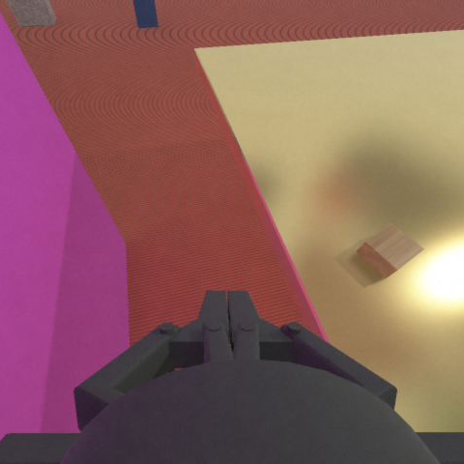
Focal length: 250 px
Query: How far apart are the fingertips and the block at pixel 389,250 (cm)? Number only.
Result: 18.1
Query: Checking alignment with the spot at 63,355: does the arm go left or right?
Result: left
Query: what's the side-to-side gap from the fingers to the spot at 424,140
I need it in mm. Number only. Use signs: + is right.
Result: +281
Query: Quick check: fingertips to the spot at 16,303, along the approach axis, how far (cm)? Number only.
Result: 19.0
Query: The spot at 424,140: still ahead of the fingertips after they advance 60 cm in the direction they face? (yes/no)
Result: No.
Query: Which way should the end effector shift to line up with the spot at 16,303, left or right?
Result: left
